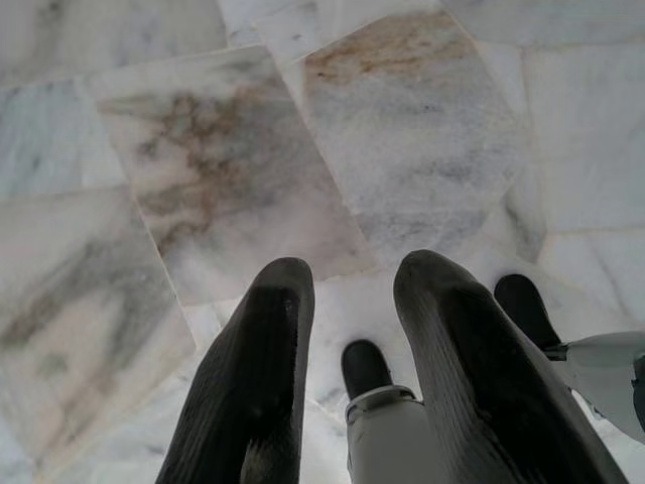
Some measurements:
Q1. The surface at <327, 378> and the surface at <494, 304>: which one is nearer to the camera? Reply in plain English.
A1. The surface at <494, 304>, I think.

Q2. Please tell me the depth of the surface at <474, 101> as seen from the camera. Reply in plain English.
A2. Somewhere near 69.6 cm.

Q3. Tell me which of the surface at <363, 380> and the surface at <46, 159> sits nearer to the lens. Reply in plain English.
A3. It looks like the surface at <363, 380> is nearer.

